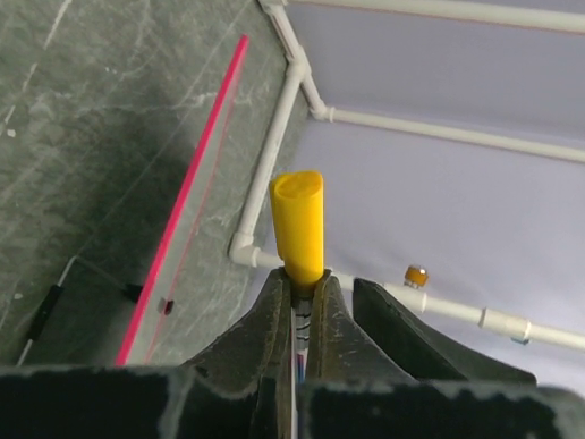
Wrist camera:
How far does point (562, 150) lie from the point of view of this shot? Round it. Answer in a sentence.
Point (562, 150) has a depth from the camera of 36in.
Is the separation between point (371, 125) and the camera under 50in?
yep
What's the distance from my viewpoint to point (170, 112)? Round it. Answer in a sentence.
By my estimate, point (170, 112) is 24in from the camera.
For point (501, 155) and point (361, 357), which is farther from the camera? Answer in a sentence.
Between point (501, 155) and point (361, 357), the more distant from the lens is point (501, 155).
